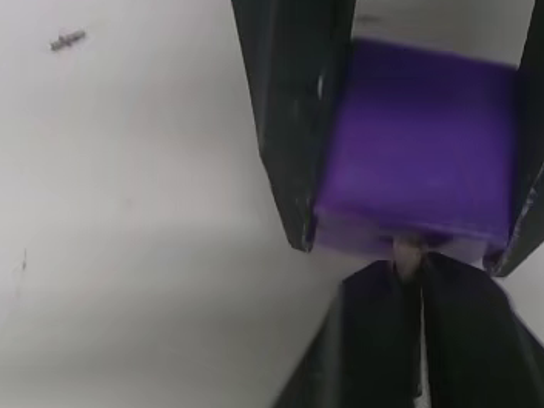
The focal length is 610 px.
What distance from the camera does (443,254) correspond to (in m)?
0.089

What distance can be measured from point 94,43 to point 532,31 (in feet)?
0.303

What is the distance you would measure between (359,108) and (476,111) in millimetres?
17

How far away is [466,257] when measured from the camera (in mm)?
91

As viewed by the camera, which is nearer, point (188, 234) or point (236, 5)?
point (236, 5)

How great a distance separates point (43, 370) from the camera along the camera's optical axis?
0.118 m

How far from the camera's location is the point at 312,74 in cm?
7.9

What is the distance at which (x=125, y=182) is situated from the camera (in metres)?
0.125

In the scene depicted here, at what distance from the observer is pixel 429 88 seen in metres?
0.086

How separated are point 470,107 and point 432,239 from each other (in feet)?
0.065

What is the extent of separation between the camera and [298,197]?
90mm

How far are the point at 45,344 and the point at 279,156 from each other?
63mm

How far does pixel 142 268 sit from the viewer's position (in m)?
0.119

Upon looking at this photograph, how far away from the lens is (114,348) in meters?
0.116

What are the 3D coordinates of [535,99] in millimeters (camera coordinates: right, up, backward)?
(35, 14, -77)

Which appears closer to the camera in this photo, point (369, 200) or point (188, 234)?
point (369, 200)

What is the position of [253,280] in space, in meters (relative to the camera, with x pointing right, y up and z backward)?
(-0.003, -0.014, -0.114)

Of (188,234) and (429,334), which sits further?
(188,234)

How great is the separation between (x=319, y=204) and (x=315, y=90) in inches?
0.67

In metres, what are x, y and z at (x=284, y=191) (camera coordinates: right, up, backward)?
(0.002, 0.002, -0.091)

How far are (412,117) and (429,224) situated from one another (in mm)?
15
